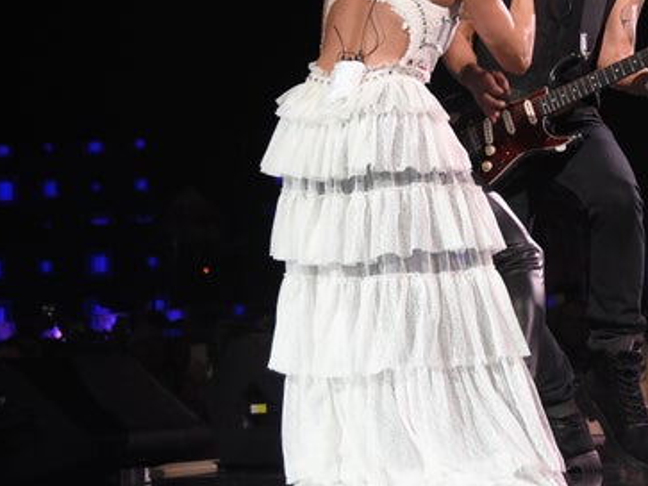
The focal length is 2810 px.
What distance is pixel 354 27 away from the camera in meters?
5.80

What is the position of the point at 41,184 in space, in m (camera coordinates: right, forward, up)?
(-2.90, 29.00, 0.60)

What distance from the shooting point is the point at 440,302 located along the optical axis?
5.49m

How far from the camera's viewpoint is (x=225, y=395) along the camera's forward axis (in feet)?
35.5

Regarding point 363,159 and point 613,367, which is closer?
point 363,159

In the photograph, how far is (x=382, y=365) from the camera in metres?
5.36

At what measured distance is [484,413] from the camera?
17.9ft

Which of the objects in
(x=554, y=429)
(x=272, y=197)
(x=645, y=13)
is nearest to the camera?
(x=554, y=429)

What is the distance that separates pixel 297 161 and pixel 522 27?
625mm

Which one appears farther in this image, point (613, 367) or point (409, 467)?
point (613, 367)

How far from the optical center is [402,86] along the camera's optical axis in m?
5.66

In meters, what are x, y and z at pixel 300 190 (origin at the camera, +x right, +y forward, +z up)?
(-0.05, 5.74, 0.11)

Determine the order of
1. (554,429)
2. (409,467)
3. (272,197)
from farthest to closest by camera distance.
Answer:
1. (272,197)
2. (554,429)
3. (409,467)

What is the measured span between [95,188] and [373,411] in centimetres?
2227

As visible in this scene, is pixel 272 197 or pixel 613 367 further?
pixel 272 197

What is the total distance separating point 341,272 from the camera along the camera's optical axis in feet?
18.3

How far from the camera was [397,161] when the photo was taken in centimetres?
552

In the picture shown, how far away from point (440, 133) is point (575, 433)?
45.6 inches

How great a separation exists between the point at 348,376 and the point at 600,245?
1.62 metres

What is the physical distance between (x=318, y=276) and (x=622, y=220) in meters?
1.45

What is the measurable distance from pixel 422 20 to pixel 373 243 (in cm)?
55

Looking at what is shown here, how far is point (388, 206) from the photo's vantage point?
549cm

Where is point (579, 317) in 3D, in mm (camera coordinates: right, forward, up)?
(1246, 13726, -362)
